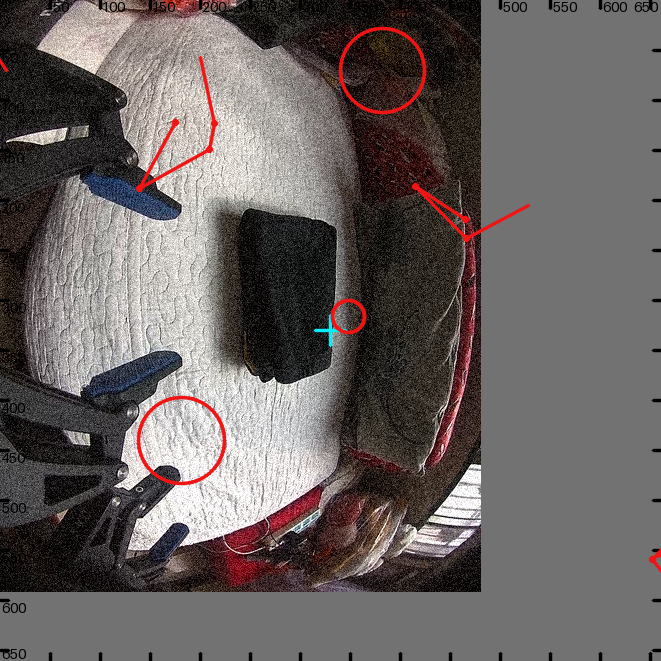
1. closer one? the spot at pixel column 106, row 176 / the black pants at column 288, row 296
The spot at pixel column 106, row 176 sits closer.
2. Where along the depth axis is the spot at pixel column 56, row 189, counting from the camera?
0.187 m from the camera.
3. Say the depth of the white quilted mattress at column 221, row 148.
Approximately 0.249 m.
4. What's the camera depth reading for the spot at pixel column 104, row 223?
I'd say 0.195 m.
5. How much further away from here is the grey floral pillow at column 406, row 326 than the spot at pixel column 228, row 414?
0.095 m more distance.
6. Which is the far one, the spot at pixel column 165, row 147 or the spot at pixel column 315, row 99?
It's the spot at pixel column 315, row 99.
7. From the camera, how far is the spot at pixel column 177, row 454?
The spot at pixel column 177, row 454 sits about 0.229 m away.
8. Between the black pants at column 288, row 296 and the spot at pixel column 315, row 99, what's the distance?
Roughly 0.499 m.
